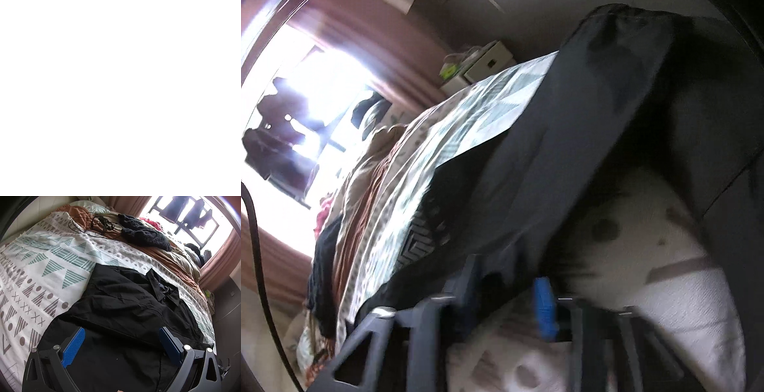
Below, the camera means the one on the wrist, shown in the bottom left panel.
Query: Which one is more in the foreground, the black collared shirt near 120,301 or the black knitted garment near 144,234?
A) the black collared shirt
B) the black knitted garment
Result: A) the black collared shirt
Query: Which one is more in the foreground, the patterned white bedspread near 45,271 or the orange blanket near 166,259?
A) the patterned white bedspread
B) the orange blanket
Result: A) the patterned white bedspread
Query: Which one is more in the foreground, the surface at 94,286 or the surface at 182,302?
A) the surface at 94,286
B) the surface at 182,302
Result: A) the surface at 94,286
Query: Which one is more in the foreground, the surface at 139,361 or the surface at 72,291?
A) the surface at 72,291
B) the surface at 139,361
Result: B) the surface at 139,361
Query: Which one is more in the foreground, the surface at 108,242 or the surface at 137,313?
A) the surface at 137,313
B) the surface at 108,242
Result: A) the surface at 137,313
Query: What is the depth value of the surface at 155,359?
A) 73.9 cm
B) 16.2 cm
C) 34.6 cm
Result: B) 16.2 cm
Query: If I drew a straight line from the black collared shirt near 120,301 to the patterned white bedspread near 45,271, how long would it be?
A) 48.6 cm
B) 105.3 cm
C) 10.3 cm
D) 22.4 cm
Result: D) 22.4 cm
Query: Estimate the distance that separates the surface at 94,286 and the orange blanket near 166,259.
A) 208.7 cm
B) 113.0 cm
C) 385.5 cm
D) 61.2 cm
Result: D) 61.2 cm
